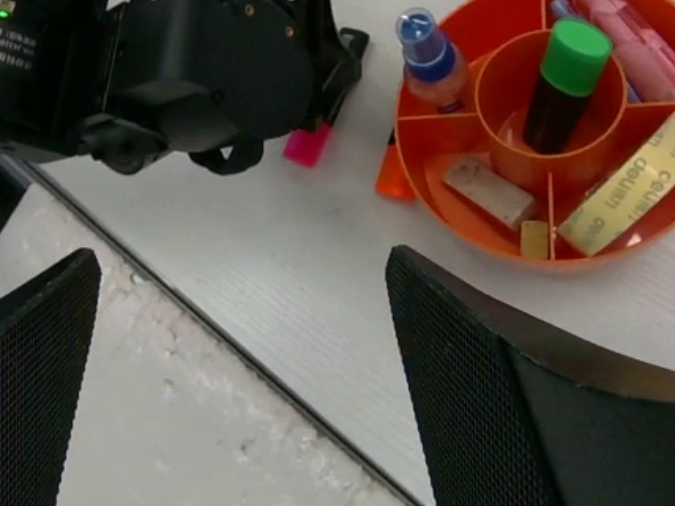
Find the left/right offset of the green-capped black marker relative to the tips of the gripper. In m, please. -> right 0.141 metres
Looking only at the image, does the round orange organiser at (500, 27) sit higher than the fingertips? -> yes
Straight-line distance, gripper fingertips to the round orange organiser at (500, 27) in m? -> approximately 0.253 metres
